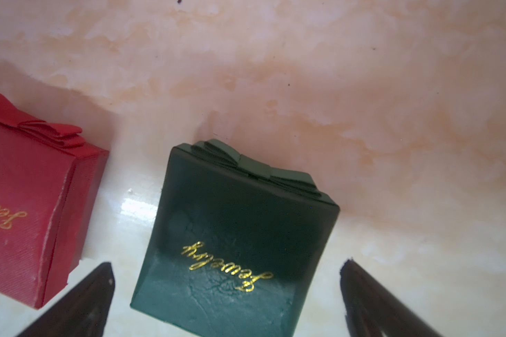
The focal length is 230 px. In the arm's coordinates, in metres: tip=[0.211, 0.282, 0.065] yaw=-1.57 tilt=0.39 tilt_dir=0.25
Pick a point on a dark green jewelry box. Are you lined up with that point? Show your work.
Dark green jewelry box: pixel (245, 219)
Going straight down, the gripper lands at: (229, 255)
Gap right in the picture ≈ 0.008 m
Gap up in the picture ≈ 0.016 m
Picture right, in the arm's axes = (cos(yaw), sin(yaw)) = (cos(-1.57), sin(-1.57)) = (0.001, -1.000)
Picture up, in the arm's axes = (-sin(yaw), cos(yaw)) = (1.000, 0.001)
Move = gap right · picture right + gap up · picture up = 0.008 · (0.001, -1.000) + 0.016 · (1.000, 0.001) = (0.016, -0.008) m
New position = tip + move = (0.211, 0.282) + (0.016, -0.008) = (0.227, 0.274) m
Length of the move = √(0.016² + (-0.008)²) = 0.018 m
Lined up (within 0.02 m)? 0.018 < 0.02, so yes
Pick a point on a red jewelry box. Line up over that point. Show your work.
Red jewelry box: pixel (10, 176)
Going straight down, the gripper lands at: (229, 255)
Gap right in the picture ≈ -0.113 m
Gap up in the picture ≈ 0.032 m
Picture right, in the arm's axes = (cos(yaw), sin(yaw)) = (cos(-1.57), sin(-1.57)) = (0.001, -1.000)
Picture up, in the arm's axes = (-sin(yaw), cos(yaw)) = (1.000, 0.001)
Move = gap right · picture right + gap up · picture up = -0.113 · (0.001, -1.000) + 0.032 · (1.000, 0.001) = (0.032, 0.113) m
New position = tip + move = (0.211, 0.282) + (0.032, 0.113) = (0.243, 0.395) m
Length of the move = √(0.032² + 0.113²) = 0.117 m
Lined up already (within 0.02 m)? 0.117 ≥ 0.02, so no
